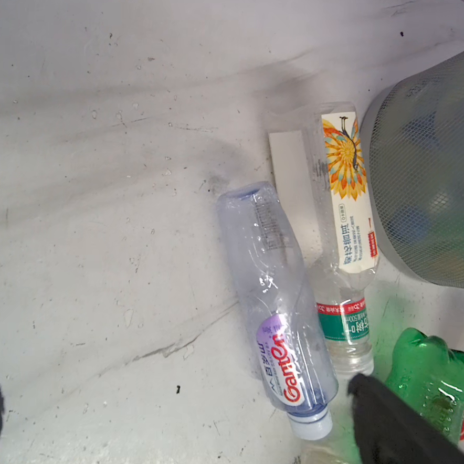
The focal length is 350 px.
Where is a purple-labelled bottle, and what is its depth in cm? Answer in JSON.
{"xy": [263, 249], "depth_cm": 25.6}
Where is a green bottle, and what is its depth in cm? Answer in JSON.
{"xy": [434, 374], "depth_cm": 28.9}
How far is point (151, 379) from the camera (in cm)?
26.1
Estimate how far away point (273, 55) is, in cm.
33.6
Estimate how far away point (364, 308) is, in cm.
28.4
